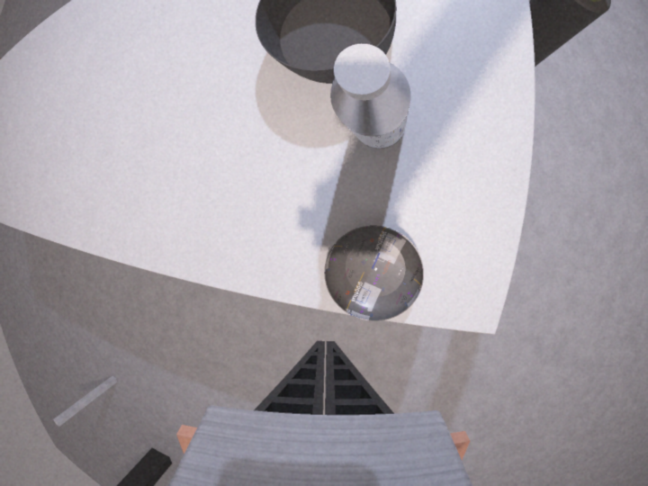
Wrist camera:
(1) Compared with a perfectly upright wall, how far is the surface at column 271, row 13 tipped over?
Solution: approximately 4°
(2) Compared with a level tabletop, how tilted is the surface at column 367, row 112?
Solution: approximately 67°
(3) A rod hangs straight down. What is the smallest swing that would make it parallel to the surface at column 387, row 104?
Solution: approximately 23°
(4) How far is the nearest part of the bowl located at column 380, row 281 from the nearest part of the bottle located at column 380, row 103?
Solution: approximately 80 mm
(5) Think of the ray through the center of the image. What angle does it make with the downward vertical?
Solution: approximately 18°
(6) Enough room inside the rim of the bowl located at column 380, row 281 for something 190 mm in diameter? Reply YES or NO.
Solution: NO
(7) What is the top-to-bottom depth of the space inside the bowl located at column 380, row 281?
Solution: approximately 25 mm
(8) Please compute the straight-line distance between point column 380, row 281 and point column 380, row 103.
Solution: approximately 221 mm
